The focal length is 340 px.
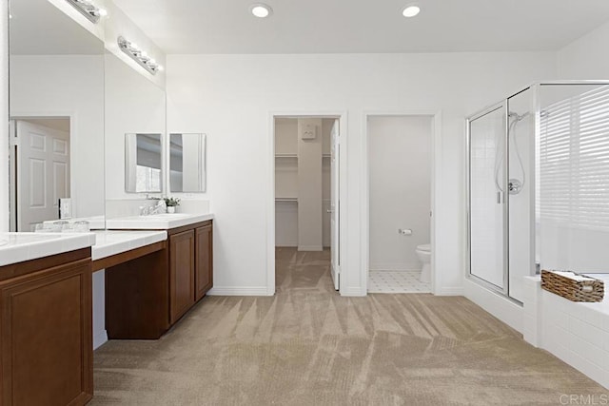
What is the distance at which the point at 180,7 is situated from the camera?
2.75 meters

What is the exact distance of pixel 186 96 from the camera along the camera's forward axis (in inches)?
142

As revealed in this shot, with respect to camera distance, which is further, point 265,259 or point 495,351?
point 265,259

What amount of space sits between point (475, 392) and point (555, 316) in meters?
0.86

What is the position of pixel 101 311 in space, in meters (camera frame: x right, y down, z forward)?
(-1.47, 0.78, 2.48)

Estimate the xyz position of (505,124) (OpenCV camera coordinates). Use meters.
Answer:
(1.70, -0.67, 2.89)

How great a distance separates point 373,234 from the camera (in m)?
4.82

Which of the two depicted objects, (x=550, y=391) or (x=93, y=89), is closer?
(x=550, y=391)

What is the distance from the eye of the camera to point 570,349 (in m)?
2.05

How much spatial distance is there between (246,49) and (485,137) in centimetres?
250

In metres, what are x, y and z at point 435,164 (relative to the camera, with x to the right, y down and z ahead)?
(1.38, -0.41, 3.62)

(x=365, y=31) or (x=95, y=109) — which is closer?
(x=95, y=109)

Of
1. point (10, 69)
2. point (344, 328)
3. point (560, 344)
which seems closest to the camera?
point (10, 69)

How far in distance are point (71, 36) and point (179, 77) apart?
1.56 metres

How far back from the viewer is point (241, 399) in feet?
5.66

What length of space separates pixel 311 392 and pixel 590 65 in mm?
3800

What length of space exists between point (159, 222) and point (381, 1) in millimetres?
2389

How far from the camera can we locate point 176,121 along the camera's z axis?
11.8 feet

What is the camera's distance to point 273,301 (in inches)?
133

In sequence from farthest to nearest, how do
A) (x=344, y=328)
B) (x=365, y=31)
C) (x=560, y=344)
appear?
(x=365, y=31) > (x=344, y=328) > (x=560, y=344)

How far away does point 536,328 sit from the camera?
91.4 inches

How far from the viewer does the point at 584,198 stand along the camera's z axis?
2.72 metres

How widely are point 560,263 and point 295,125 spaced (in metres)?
5.10
